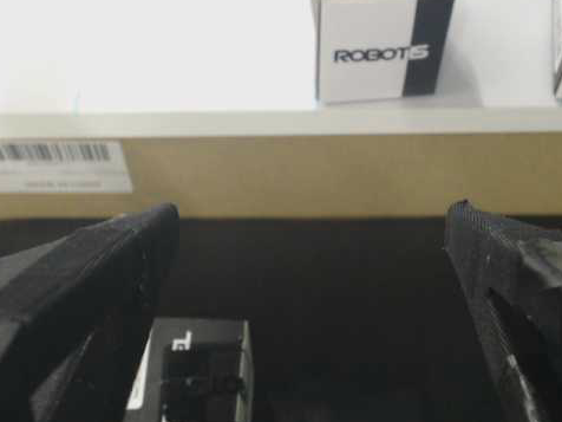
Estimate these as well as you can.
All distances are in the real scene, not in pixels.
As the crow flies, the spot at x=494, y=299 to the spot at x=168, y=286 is 273 mm.
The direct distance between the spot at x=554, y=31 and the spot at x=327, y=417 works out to 201 mm.
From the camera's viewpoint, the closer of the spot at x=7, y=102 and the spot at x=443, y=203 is the spot at x=7, y=102.
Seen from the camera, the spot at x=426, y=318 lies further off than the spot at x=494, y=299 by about 244 mm.
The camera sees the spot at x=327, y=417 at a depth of 360 mm.
